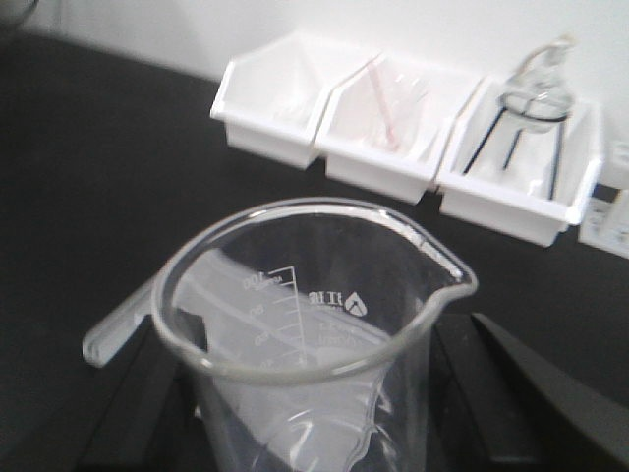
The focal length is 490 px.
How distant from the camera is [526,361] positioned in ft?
0.280

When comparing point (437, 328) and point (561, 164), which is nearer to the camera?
point (437, 328)

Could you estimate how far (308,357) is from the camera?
133mm

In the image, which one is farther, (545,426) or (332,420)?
(332,420)

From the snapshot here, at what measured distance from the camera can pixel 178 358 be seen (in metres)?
0.090

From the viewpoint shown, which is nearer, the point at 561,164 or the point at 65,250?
the point at 65,250

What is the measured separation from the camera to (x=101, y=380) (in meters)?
0.084

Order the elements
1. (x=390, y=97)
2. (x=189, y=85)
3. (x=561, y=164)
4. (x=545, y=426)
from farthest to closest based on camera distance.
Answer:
(x=189, y=85) → (x=390, y=97) → (x=561, y=164) → (x=545, y=426)

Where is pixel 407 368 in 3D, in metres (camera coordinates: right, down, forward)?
(0.018, 0.028, 0.093)

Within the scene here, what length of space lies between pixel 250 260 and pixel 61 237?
1.494ft

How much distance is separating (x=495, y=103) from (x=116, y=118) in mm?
557

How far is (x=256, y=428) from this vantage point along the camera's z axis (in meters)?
0.095

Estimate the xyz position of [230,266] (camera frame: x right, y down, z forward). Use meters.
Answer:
(-0.022, 0.012, 0.127)

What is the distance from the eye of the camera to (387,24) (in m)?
0.732

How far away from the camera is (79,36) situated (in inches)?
40.10

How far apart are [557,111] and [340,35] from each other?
1.178 ft

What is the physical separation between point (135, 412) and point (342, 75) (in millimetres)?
769

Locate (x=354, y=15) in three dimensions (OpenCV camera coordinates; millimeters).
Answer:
(60, -316, 747)

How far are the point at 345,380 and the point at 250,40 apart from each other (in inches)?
33.28

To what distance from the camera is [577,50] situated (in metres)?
0.645

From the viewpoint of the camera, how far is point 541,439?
74 mm

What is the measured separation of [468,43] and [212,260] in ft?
2.231

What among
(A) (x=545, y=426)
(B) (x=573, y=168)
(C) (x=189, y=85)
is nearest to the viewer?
(A) (x=545, y=426)
